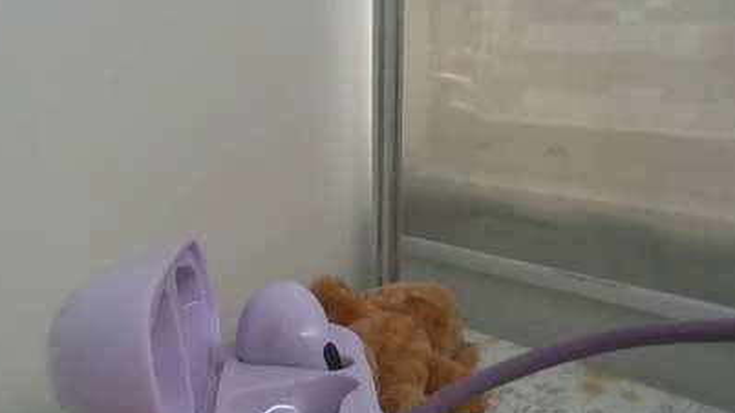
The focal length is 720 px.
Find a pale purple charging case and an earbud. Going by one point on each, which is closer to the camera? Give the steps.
Pale purple charging case: pixel (150, 390), depth ≈ 7.5 cm
Earbud: pixel (284, 329), depth ≈ 10.2 cm
Comparison: 7.5 < 10.2
Closer: pale purple charging case
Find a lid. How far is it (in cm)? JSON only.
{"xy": [134, 348], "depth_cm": 7.6}
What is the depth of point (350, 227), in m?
1.043
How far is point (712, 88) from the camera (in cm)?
75.7
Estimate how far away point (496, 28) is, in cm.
91.5
